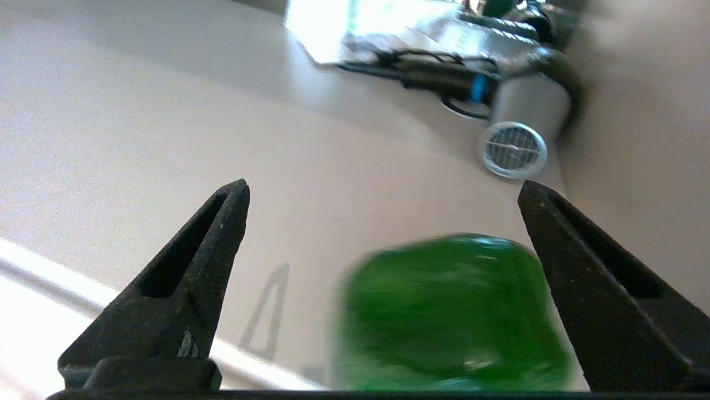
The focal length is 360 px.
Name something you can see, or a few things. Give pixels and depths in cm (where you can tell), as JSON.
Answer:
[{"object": "silver cylinder", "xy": [512, 147], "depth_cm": 26.8}, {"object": "green bell pepper", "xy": [452, 311]}]

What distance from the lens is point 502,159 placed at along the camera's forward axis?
10.86 inches

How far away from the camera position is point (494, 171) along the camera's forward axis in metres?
0.276

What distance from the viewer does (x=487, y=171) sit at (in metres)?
0.278

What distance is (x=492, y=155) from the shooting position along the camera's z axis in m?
0.276

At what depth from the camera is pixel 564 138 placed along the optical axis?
12.43 inches
